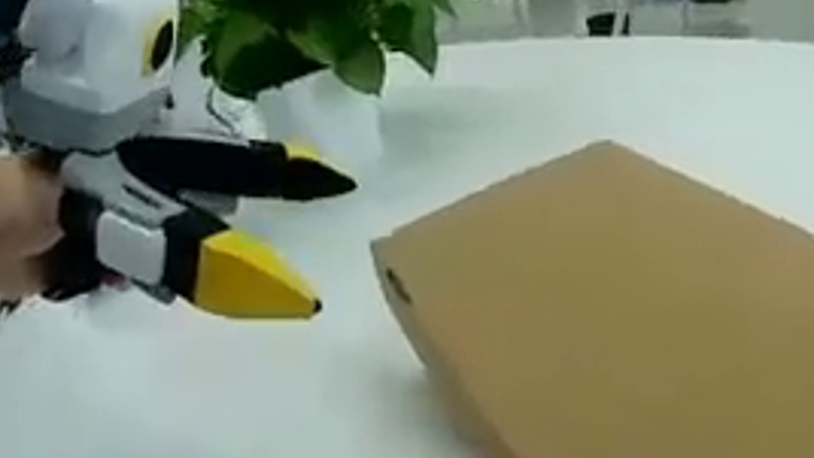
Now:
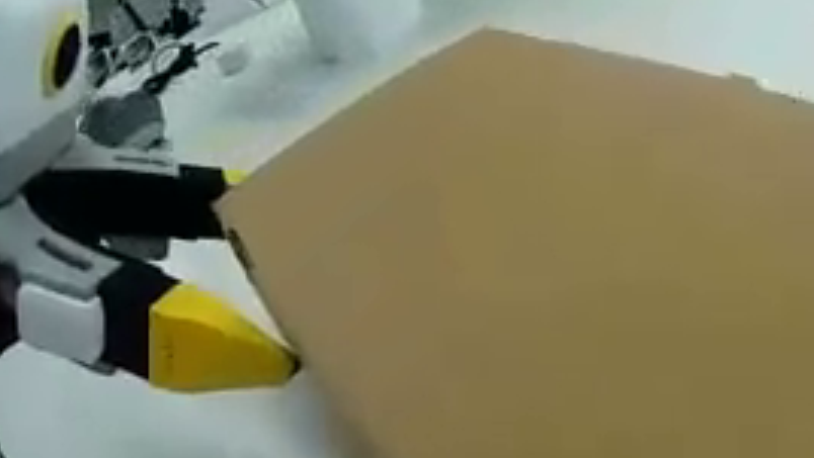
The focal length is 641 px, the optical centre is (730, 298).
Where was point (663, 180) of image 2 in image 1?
[577, 386]
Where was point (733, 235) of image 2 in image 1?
[628, 438]
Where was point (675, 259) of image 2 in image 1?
out of view
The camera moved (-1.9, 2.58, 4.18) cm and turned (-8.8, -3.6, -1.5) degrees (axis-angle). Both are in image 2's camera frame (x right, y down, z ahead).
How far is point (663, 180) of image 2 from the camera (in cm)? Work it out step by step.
Match in image 1: (577, 386)
Lens distortion: small
Without the rotation = (577, 386) rotated by (8.8, 3.6, 1.5) degrees = (619, 283)
Shift in y = 283 - 180 = 103 px
Pixels from centre = 283 - 298 = -15 px
Depth = (focal length · move down - pixels from centre · move ahead) / shift = (641 · 2.58 - (-15) · 4.18) / 103 = (1653.78 - (-62.7)) / 103 = 1716.48 / 103 = 16.7 cm
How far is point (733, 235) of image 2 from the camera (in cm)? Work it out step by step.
Match in image 1: (628, 438)
Lens distortion: small
Without the rotation = (628, 438) rotated by (8.8, 3.6, 1.5) degrees = (668, 335)
Shift in y = 335 - 235 = 100 px
Pixels from centre = 335 - 298 = 37 px
Depth = (focal length · move down - pixels from centre · move ahead) / shift = (641 · 2.58 - 37 · 4.18) / 100 = (1653.78 - 154.66) / 100 = 1499.12 / 100 = 15.0 cm
